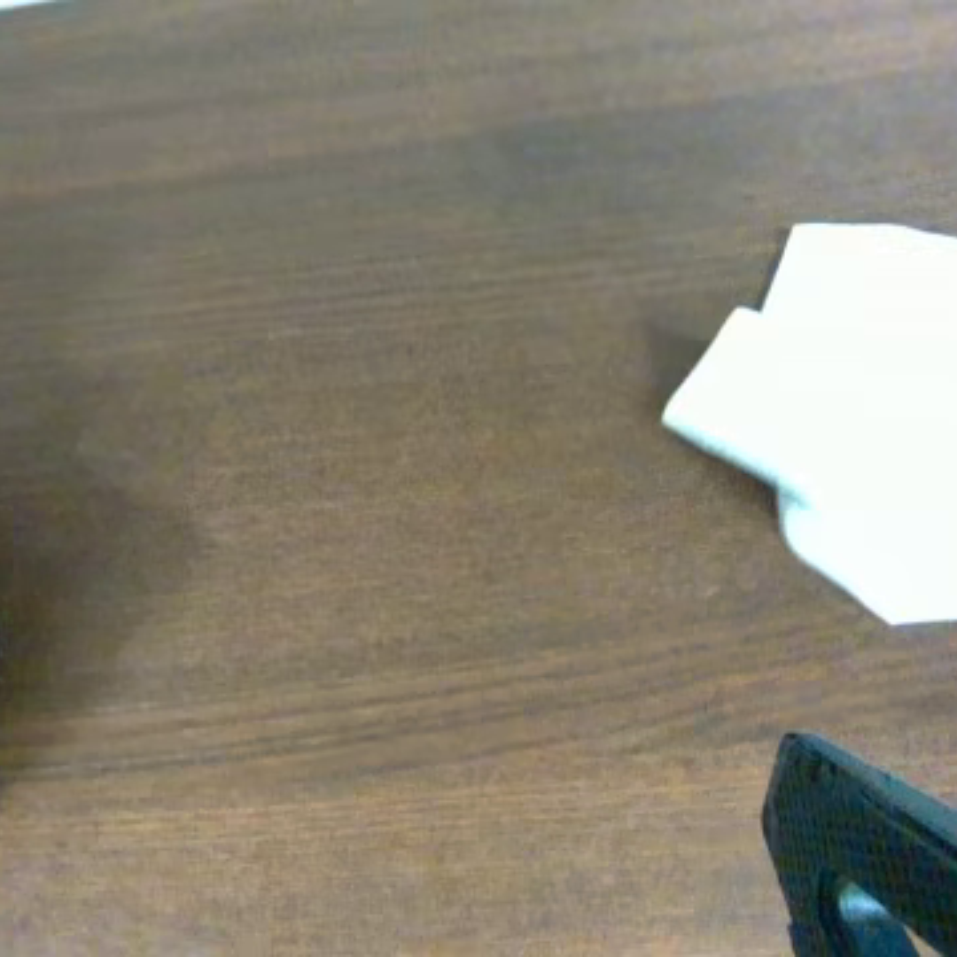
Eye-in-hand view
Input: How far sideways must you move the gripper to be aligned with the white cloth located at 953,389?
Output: 21.4cm right.
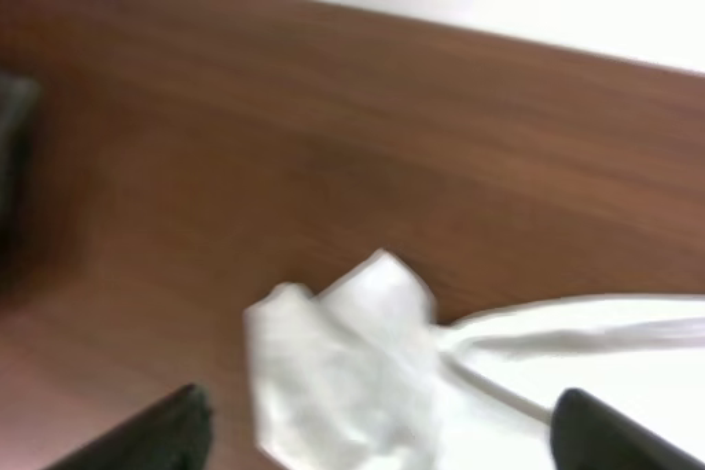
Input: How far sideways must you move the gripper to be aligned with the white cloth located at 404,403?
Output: 1.5cm right.
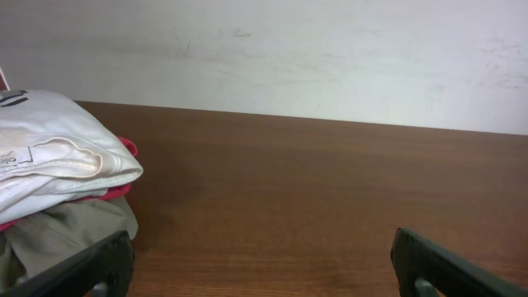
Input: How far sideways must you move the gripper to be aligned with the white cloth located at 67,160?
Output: 18.3cm left.
